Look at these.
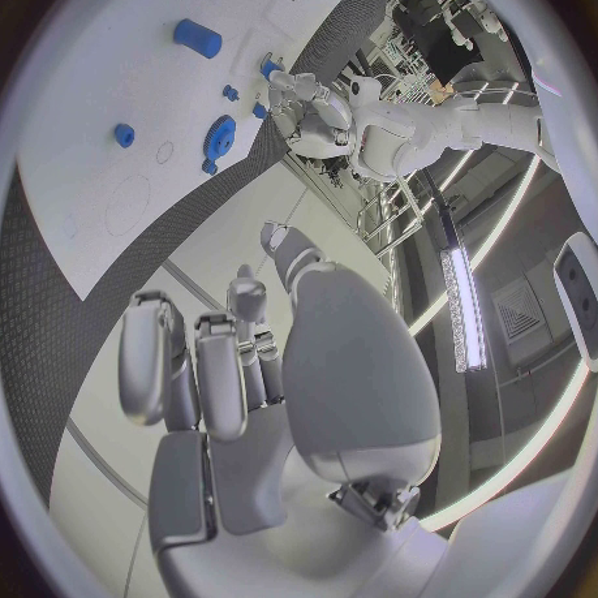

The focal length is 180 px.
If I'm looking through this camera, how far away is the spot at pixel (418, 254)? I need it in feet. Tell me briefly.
Somewhere near 7.9 feet.
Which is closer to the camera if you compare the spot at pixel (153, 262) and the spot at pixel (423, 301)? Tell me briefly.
The spot at pixel (153, 262), it seems.
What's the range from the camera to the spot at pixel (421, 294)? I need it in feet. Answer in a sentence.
Its depth is about 7.4 feet.
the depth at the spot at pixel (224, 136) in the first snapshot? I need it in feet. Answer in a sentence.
The spot at pixel (224, 136) in the first snapshot sits about 0.7 feet away.
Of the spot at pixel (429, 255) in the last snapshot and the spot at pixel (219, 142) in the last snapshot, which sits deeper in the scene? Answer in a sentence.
The spot at pixel (429, 255) in the last snapshot is the more distant one.
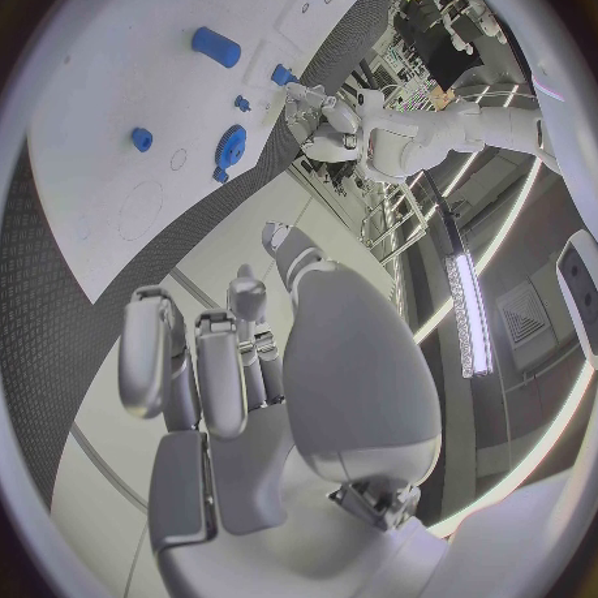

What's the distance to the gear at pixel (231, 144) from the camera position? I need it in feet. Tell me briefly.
Close to 0.7 feet.
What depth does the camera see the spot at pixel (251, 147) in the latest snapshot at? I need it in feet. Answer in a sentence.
It's 1.0 feet away.
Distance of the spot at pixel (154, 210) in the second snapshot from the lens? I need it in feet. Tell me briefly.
About 0.6 feet.
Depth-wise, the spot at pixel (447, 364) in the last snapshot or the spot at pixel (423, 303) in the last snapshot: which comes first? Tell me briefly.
Closer: the spot at pixel (447, 364) in the last snapshot
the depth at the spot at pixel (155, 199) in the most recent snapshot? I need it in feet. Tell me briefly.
0.5 feet or so.
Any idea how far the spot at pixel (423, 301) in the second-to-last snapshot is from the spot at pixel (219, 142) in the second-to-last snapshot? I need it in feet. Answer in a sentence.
They're about 9.1 feet apart.
